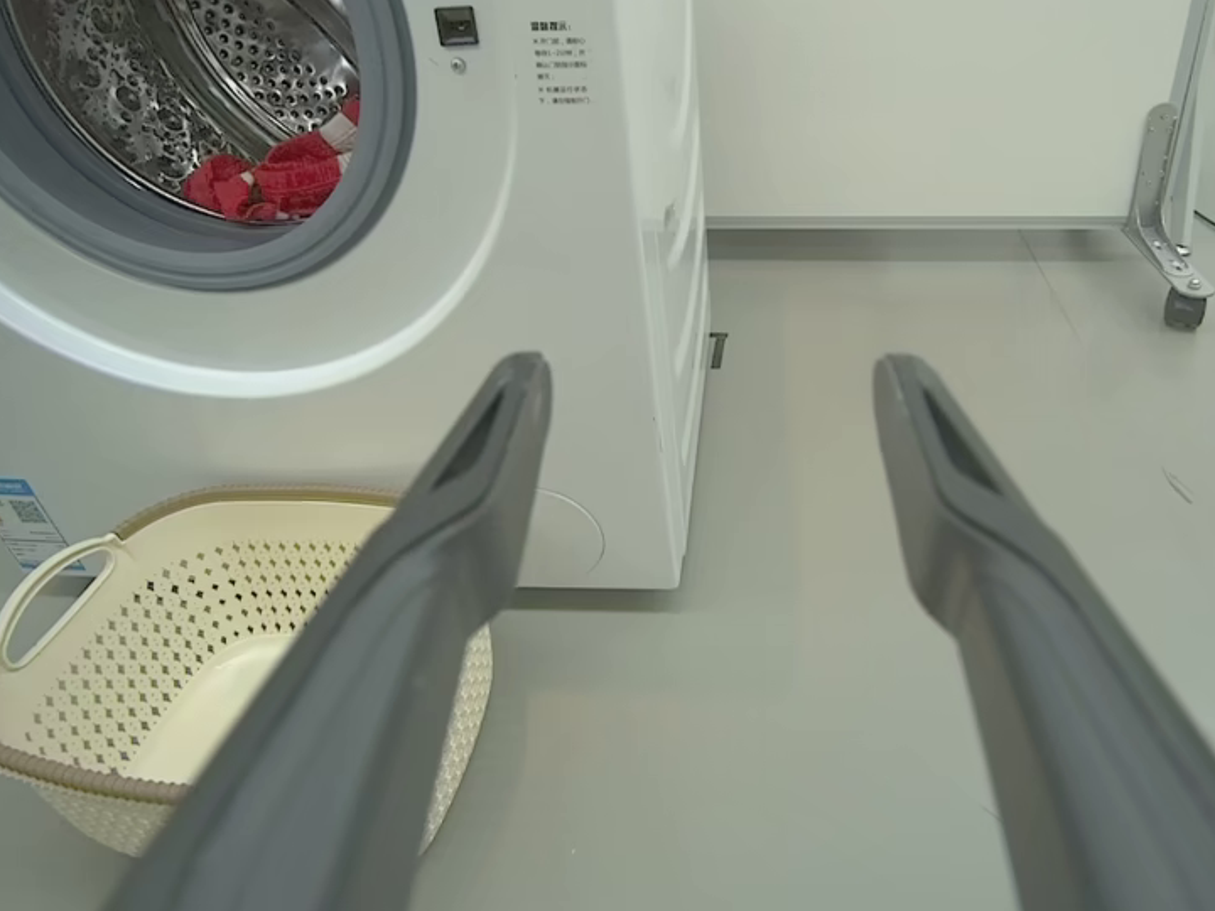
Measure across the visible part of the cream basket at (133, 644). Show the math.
Actual size ≈ 23.7 cm
Opposite edges: (33, 783), (247, 488)
Size in the image = √((247 − 33)² + (783 − 488)²) = 364 px
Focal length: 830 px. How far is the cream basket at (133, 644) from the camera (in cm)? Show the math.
Depth = focal length × actual size ÷ size in the image = 830 × 23.7 ÷ 364 = 54.0 cm
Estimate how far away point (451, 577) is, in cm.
8.1
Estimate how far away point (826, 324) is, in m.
1.086
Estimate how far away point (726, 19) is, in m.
1.021
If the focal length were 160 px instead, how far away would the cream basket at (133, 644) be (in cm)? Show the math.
Depth = focal length × actual size ÷ size in the image = 160 × 23.7 ÷ 364 = 10.4 cm
